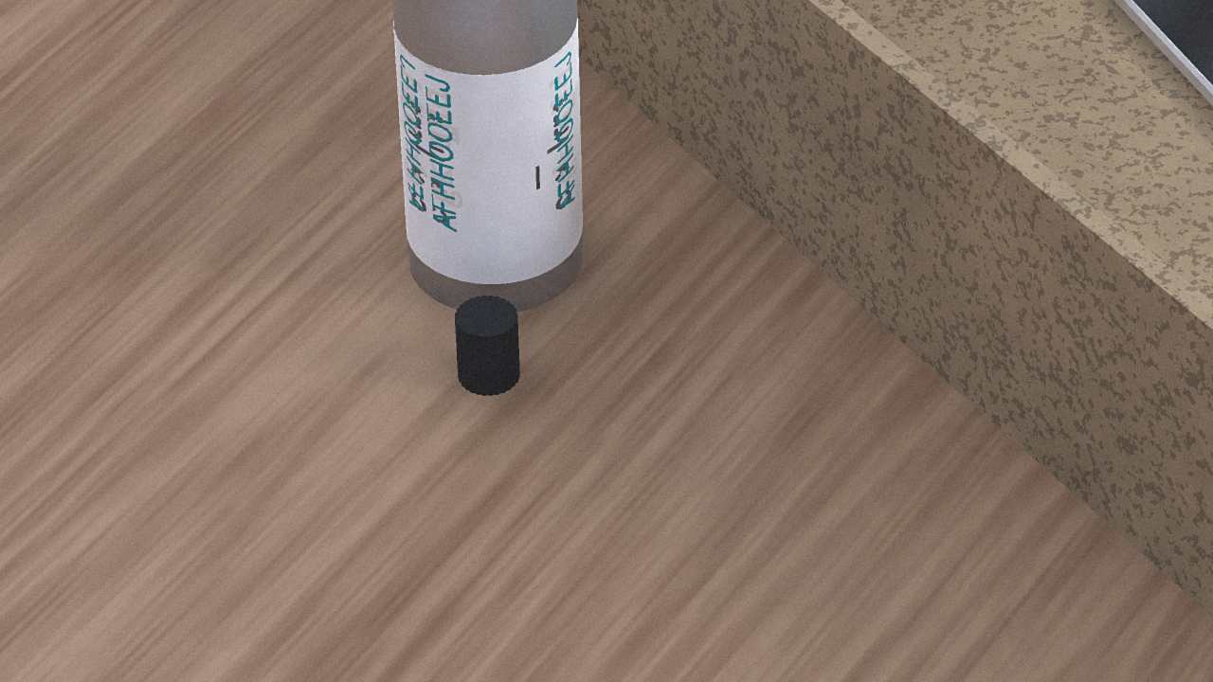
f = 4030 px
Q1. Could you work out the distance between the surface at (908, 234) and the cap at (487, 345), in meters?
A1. Around 0.16 m.

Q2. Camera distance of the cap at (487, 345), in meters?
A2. Around 1.45 m.

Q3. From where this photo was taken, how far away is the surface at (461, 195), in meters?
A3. Somewhere near 1.46 m.

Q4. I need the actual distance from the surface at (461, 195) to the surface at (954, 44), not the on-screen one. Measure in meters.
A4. The distance is about 0.25 m.

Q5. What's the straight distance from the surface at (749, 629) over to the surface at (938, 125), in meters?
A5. Around 0.19 m.

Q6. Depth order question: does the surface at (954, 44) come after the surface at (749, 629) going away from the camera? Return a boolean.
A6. true

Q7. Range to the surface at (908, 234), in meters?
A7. The surface at (908, 234) sits about 1.45 m away.

